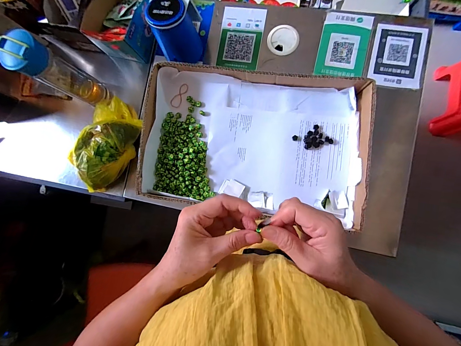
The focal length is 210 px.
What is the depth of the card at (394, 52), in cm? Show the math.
Edge pixels: (401, 25), (394, 87)
Physical size ≈ 13.1 cm
Size in the image = √((401 - 394)² + (87 - 25)²) = 62 px
Depth = focal length · physical size / size in the image = 210 · 13.1 / 62 = 44.4 cm
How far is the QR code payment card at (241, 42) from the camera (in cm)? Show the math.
Edge pixels: (246, 7), (236, 68)
Physical size ≈ 14.1 cm
Size in the image = √((246 - 236)² + (68 - 7)²) = 62 px
Depth = focal length · physical size / size in the image = 210 · 14.1 / 62 = 47.8 cm
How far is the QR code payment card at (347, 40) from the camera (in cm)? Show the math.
Edge pixels: (350, 13), (337, 76)
Physical size ≈ 14.0 cm
Size in the image = √((350 - 337)² + (76 - 13)²) = 64 px
Depth = focal length · physical size / size in the image = 210 · 14.0 / 64 = 45.9 cm
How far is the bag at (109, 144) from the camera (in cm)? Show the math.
Edge pixels: (132, 108), (86, 186)
Physical size ≈ 19.9 cm
Size in the image = √((132 - 86)² + (186 - 108)²) = 91 px
Depth = focal length · physical size / size in the image = 210 · 19.9 / 91 = 45.9 cm
